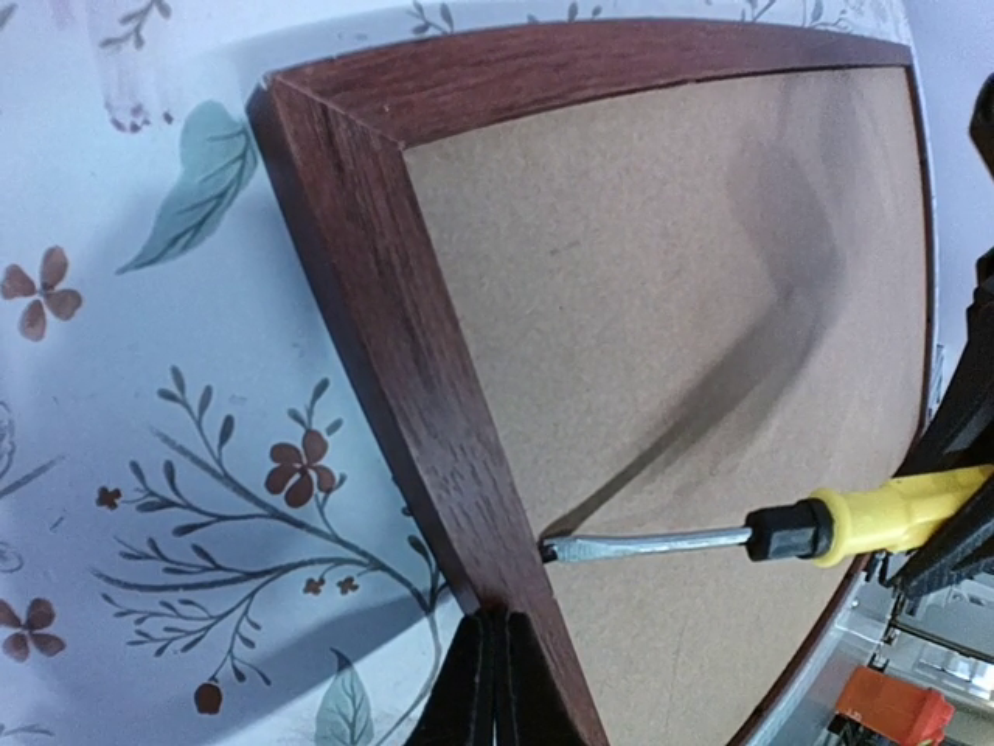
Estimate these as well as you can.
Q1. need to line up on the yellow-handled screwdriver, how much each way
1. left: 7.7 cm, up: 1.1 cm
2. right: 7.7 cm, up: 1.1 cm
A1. 2

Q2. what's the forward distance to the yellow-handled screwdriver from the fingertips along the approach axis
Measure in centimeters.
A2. 1.3 cm.

